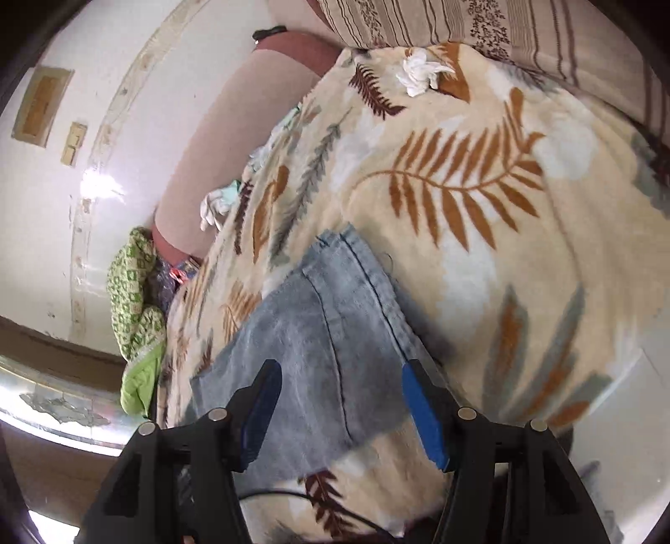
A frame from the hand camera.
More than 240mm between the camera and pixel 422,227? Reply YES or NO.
NO
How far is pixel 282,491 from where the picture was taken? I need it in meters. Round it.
approx. 0.21m
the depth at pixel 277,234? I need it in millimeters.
approx. 323mm
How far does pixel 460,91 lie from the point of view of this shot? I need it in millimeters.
approx. 173mm
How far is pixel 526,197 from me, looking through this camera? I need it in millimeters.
approx. 125mm
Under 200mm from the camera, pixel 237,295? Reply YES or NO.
NO
